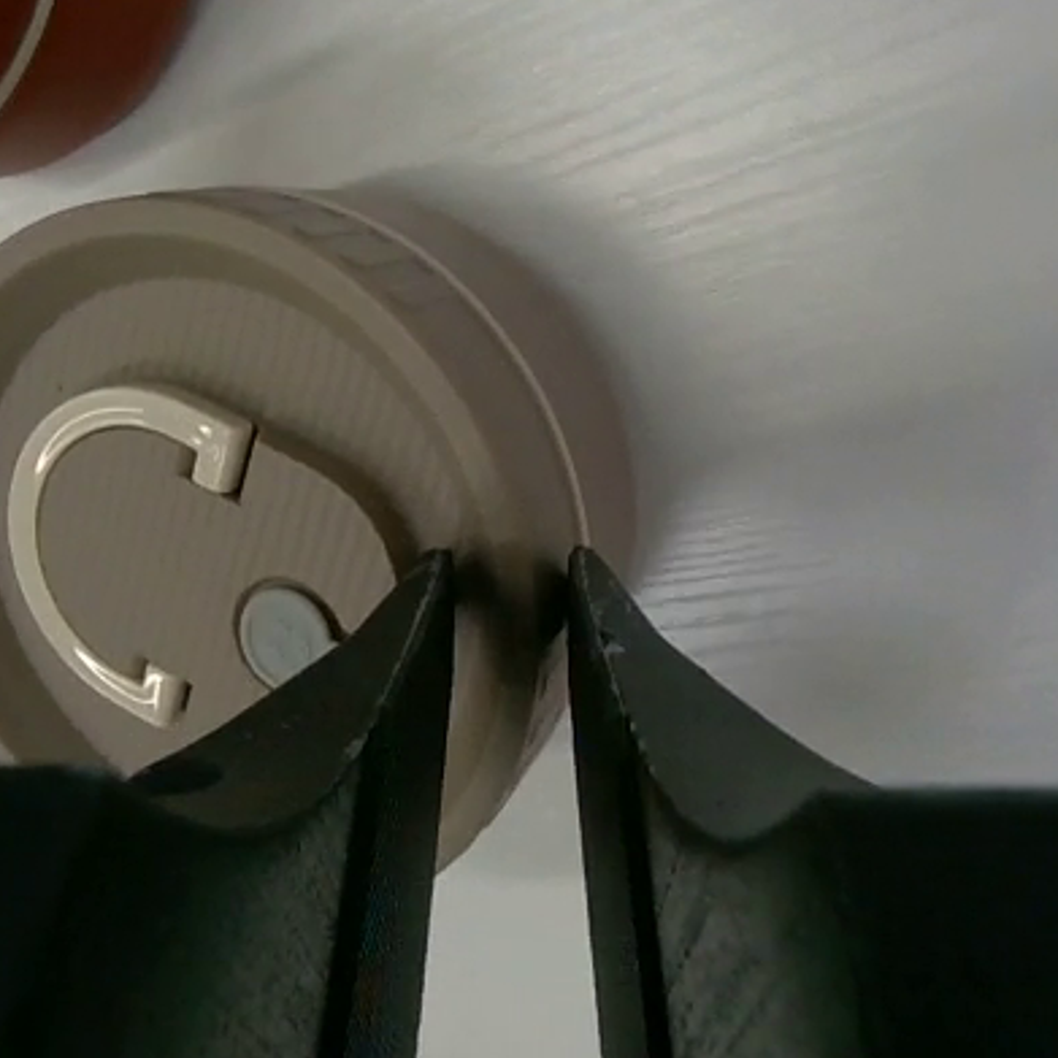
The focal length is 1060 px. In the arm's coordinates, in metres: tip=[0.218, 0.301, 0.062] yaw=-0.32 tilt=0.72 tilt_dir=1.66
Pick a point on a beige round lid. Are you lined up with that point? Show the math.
Beige round lid: at (198, 412)
Going straight down, the gripper lands at: (506, 572)
Offset right in the image ~ -0.043 m
Offset up in the image ~ 0.022 m
Image right, in the arm's axes = (cos(yaw), sin(yaw)) = (cos(-0.32), sin(-0.32)) = (0.949, -0.315)
Image up, in the arm's axes = (-sin(yaw), cos(yaw)) = (0.315, 0.949)
Move = offset right * image right + offset up * image up = -0.043 * (0.949, -0.315) + 0.022 * (0.315, 0.949) = (-0.034, 0.034) m
Goal = tip + move = (0.218, 0.301) + (-0.034, 0.034) = (0.184, 0.335) m
Distance to move = sqrt((-0.034)**2 + 0.034**2) = 0.048 m
Lined up (within 0.02 m)? 0.048 >= 0.02, so no
